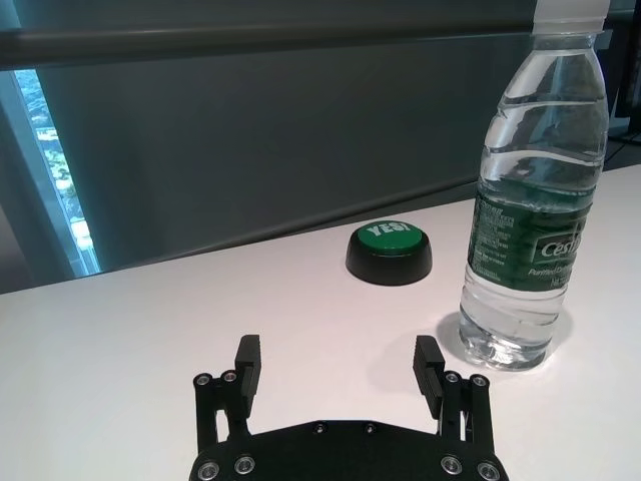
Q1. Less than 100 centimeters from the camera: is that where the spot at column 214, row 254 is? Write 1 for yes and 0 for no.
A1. 1

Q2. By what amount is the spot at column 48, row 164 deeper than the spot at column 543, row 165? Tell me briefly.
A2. Estimated 45.1 centimeters.

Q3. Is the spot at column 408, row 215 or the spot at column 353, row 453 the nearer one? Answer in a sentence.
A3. The spot at column 353, row 453 is the nearer one.

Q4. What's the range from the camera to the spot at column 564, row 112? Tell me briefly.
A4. Looks like 19.2 centimeters.

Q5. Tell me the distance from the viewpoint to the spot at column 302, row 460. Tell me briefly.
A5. Maybe 9.4 centimeters.

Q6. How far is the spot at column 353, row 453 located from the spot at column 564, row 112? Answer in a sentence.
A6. I get 18.8 centimeters.

